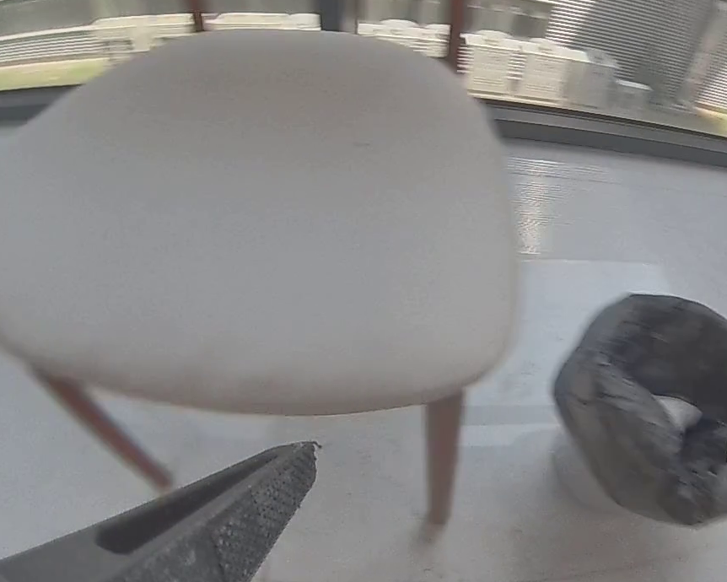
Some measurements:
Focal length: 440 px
How far is point (x=600, y=31) from me, looking through this camera? Tell me briefly.

The camera depth at point (x=600, y=31) is 32.0 inches.

Now determine: point (x=262, y=20) or point (x=514, y=457), which is farther from the camera? Use a full sentence.

Between point (x=262, y=20) and point (x=514, y=457), the one lying at greater depth is point (x=262, y=20).

Based on this photo, what's the distance between point (x=650, y=218) and point (x=288, y=580)? Use a full sentence.

Taking depth into account, point (x=650, y=218) and point (x=288, y=580) are 39.5 inches apart.

closest to cam between point (x=514, y=460) and point (x=653, y=55)? Use a full sentence.

In the depth comparison of point (x=514, y=460) and point (x=653, y=55), the closer one is point (x=514, y=460).

Give me the range from the camera to point (x=288, y=580). Tell me briefly.

Point (x=288, y=580) sits 19.6 inches from the camera.

Quick one: depth of point (x=650, y=218)? Use a full sentence.

From the viewpoint of this photo, point (x=650, y=218) is 34.4 inches away.

How far apart, point to point, are point (x=653, y=55) and point (x=514, y=457)? Use a full sentence.

A string stretched from point (x=653, y=55) to point (x=514, y=457) would measure 39.2 inches.

